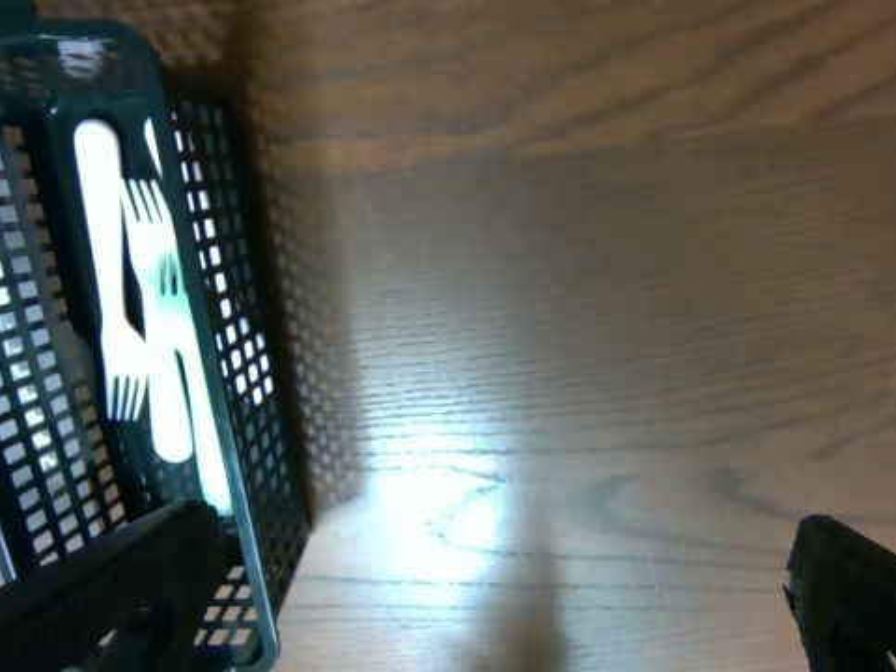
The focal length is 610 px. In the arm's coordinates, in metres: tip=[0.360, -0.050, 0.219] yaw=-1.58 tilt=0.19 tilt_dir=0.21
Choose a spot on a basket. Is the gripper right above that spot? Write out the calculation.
Basket: at (68, 476)
Going straight down, the gripper lands at: (521, 292)
Offset right in the image ≈ -0.236 m
Offset up in the image ≈ -0.095 m
Image right, in the arm's axes = (cos(yaw), sin(yaw)) = (cos(-1.58), sin(-1.58)) = (-0.009, -1.000)
Image up, in the arm's axes = (-sin(yaw), cos(yaw)) = (1.000, -0.009)
Move = offset right × image right + offset up × image up = -0.236 × (-0.009, -1.000) + (-0.095) × (1.000, -0.009) = (-0.093, 0.237) m
Target = tip + move = (0.360, -0.050) + (-0.093, 0.237) = (0.267, 0.187) m
Distance to move = √((-0.093)² + 0.237²) = 0.255 m
Lined up (within 0.02 m)? 0.255 ≥ 0.02, so no
